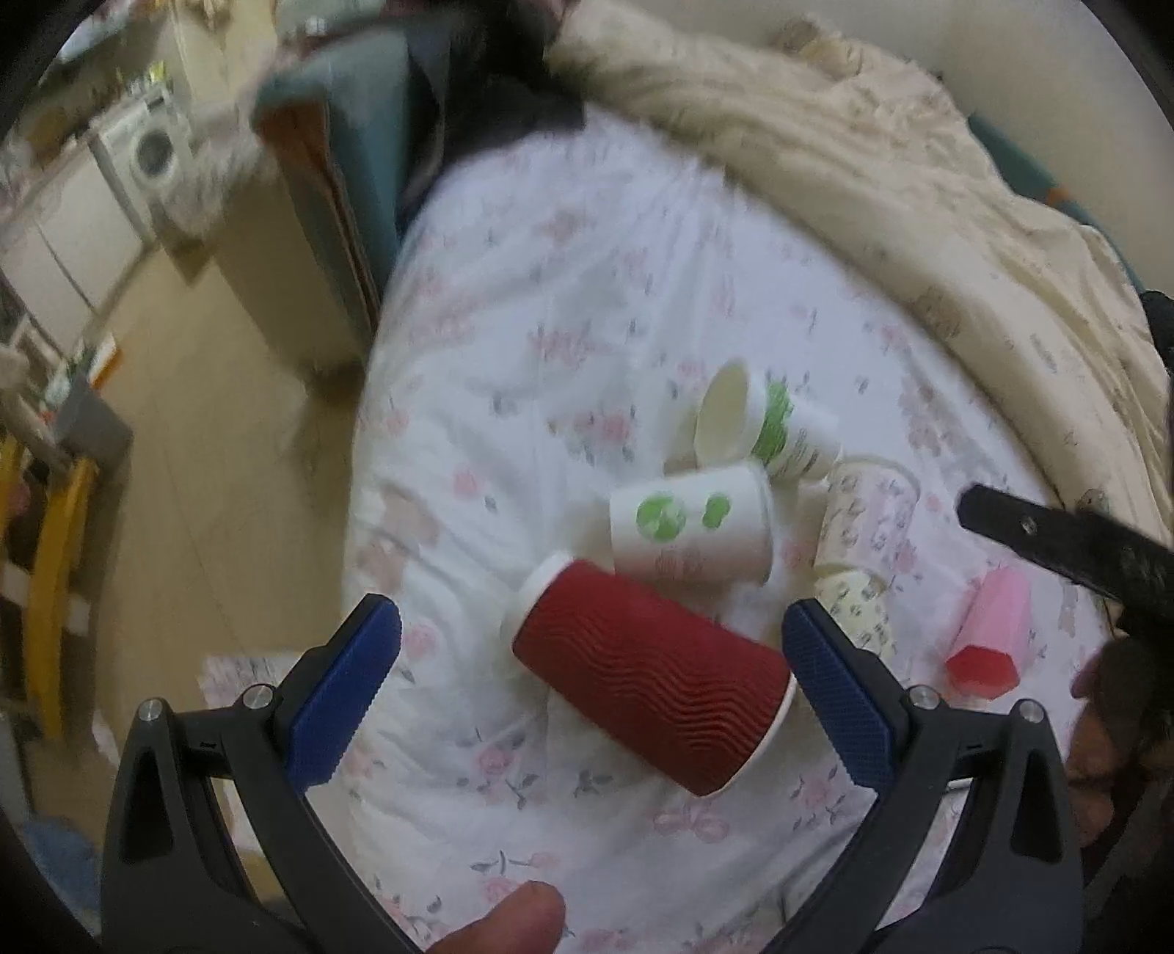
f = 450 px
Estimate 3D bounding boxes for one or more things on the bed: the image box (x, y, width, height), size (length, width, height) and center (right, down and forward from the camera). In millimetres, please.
- red ribbed paper cup: [502, 554, 293, 242], [123, 69, 78], [21, 89, 196] mm
- white green paper cup: [609, 461, 165, 122], [77, 57, 63], [50, 32, 234] mm
- white patterned paper cup: [814, 456, 106, 133], [71, 57, 63], [170, 34, 249] mm

